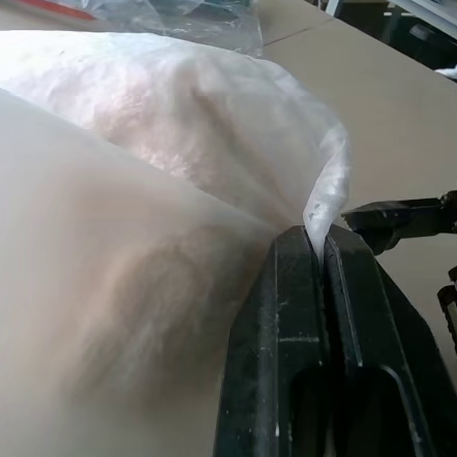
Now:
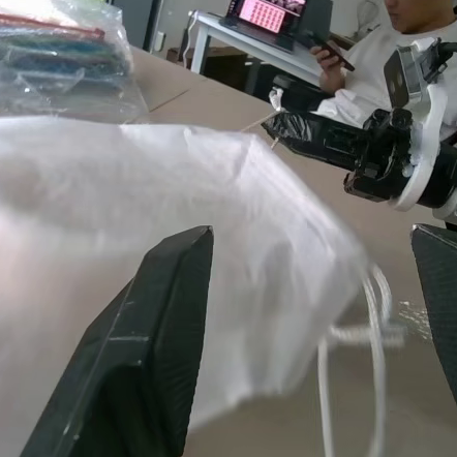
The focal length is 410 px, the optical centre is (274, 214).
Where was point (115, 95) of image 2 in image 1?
[232, 23]
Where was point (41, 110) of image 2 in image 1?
[156, 29]
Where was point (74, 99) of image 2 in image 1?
[189, 22]
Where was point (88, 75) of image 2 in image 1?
[208, 0]
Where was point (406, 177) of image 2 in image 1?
moved
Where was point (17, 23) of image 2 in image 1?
out of view
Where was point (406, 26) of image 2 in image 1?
out of view
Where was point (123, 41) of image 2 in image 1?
out of view
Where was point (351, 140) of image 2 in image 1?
moved
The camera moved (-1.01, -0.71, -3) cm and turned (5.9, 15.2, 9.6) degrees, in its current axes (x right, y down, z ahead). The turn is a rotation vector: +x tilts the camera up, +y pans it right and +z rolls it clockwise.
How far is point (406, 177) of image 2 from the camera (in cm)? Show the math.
In image 1: it moved, so can't triangulate
Depth ≈ 25.3 cm
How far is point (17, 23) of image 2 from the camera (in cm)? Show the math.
In image 1: out of view, so can't triangulate
Depth ≈ 39.2 cm
